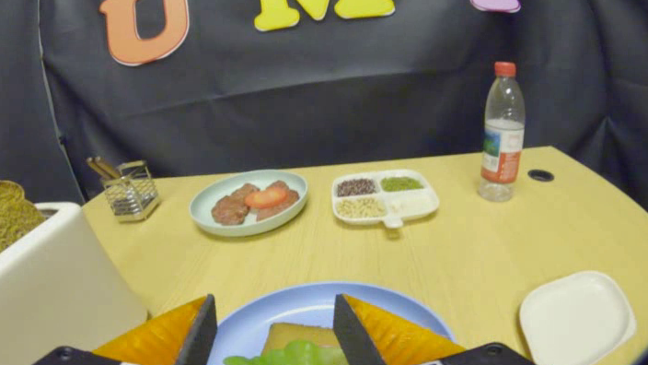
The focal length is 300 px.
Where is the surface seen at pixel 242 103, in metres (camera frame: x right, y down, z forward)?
(-0.204, -0.231, 0.712)

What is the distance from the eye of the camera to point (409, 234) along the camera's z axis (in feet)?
1.225

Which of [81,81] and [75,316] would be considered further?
[81,81]

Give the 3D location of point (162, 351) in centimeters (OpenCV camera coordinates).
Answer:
(-5.5, 7.2, 7.8)

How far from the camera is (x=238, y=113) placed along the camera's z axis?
723 mm

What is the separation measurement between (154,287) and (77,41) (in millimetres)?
902

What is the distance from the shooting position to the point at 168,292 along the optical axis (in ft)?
0.929

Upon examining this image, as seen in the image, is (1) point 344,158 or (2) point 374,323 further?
(1) point 344,158

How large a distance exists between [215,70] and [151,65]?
200mm

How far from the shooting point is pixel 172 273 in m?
0.320

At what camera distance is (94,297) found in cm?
16.4

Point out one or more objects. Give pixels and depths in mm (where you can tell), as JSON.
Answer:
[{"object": "white square tray", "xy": [576, 320]}, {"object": "white toaster", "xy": [30, 299]}, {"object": "blue plate", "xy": [311, 305], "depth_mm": 254}, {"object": "water bottle", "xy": [503, 133]}, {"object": "wooden table", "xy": [478, 257], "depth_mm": 306}, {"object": "small wire holder", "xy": [131, 189]}]

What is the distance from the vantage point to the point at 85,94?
2.138ft

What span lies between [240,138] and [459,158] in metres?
0.548

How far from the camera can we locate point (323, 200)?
495mm

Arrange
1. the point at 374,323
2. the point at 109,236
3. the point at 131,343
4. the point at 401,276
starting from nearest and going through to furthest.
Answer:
the point at 131,343 → the point at 374,323 → the point at 401,276 → the point at 109,236

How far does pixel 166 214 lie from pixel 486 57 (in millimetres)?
855

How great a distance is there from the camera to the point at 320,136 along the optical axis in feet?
2.445
